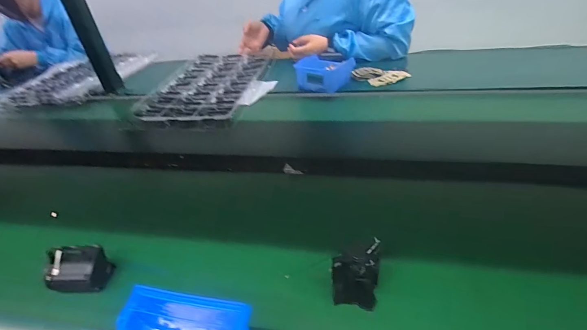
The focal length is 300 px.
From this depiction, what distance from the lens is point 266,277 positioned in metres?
0.598

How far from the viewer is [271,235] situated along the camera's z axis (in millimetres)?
614

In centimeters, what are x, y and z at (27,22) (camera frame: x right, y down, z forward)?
(-110.4, -59.0, 125.5)

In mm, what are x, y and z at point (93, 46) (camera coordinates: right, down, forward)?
(-561, -332, 849)

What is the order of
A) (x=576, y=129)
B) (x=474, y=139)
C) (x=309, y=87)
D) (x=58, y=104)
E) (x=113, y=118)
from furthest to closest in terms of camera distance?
(x=113, y=118) → (x=58, y=104) → (x=309, y=87) → (x=474, y=139) → (x=576, y=129)

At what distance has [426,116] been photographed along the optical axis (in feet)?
2.319

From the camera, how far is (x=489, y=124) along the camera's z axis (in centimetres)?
60.7

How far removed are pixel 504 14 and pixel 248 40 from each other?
5.778 ft

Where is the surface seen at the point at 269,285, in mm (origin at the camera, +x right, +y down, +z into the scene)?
(-47, 241, 602)

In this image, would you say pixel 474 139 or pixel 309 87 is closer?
pixel 474 139

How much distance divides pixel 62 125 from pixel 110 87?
0.183 meters

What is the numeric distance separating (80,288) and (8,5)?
4.429 ft

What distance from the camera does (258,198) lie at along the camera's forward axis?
1.964 feet

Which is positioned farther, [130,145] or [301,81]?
[130,145]

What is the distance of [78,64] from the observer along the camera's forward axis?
3.893 feet

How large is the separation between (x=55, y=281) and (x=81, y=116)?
73.4 centimetres

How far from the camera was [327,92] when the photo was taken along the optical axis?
0.794 metres

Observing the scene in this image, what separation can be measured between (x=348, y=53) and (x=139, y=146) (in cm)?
77.9

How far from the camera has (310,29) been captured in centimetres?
102.2

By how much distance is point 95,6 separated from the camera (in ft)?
4.548

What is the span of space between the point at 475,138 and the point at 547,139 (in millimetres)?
128

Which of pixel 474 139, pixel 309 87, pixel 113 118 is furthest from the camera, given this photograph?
pixel 113 118

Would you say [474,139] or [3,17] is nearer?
[474,139]
